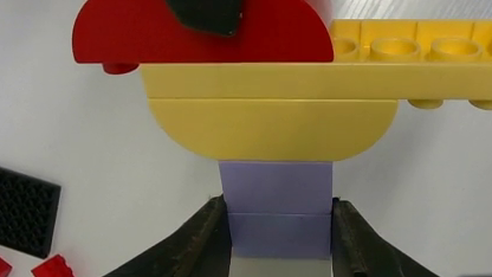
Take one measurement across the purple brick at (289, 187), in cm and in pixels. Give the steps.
True size ≈ 3.2 cm
Edge pixels: (222, 187), (331, 187)
Apparent size = 331 − 222 = 109 px
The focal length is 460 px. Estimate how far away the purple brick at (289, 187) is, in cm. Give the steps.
Distance from the camera = focal length × true size / apparent size = 460 × 3.2 / 109 = 13.5 cm
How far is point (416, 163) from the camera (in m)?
0.246
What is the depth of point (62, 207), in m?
0.277
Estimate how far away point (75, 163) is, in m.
0.271
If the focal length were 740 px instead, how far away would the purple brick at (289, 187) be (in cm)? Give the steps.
Distance from the camera = focal length × true size / apparent size = 740 × 3.2 / 109 = 21.7 cm
